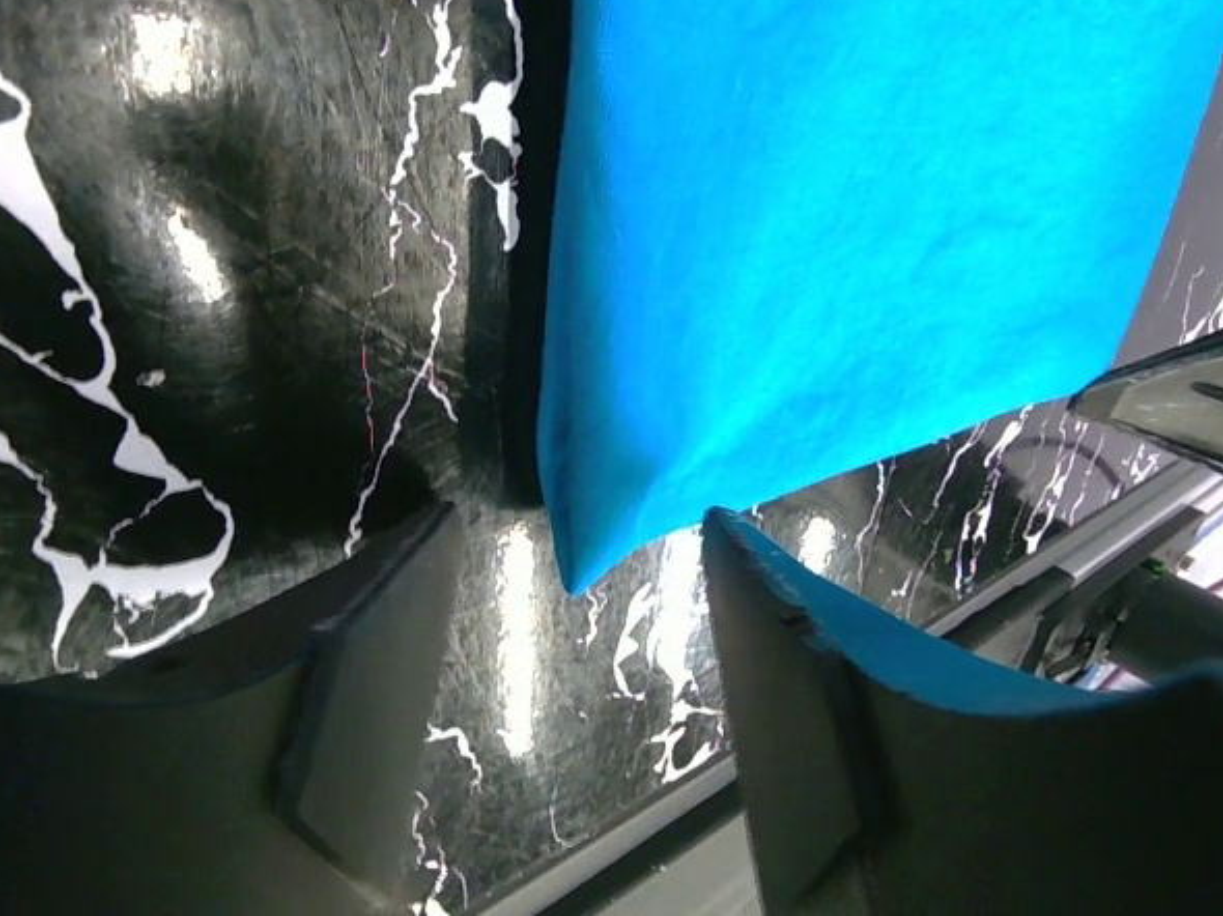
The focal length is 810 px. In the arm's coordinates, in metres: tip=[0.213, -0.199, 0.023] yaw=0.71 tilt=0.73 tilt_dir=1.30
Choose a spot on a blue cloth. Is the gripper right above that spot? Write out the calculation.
Blue cloth: at (877, 154)
Spot straight below the gripper: (550, 512)
Error right in the picture ≈ 0.082 m
Error up in the picture ≈ 0.059 m
Picture right, in the arm's axes = (cos(yaw), sin(yaw)) = (cos(0.71), sin(0.71)) = (0.758, 0.652)
Picture up, in the arm's axes = (-sin(yaw), cos(yaw)) = (-0.652, 0.758)
Move = error right × picture right + error up × picture up = 0.082 × (0.758, 0.652) + 0.059 × (-0.652, 0.758) = (0.024, 0.098) m
Goal = tip + move = (0.213, -0.199) + (0.024, 0.098) = (0.237, -0.101) m
Distance to move = √(0.024² + 0.098²) = 0.101 m
Lined up (within 0.02 m)? 0.101 ≥ 0.02, so no
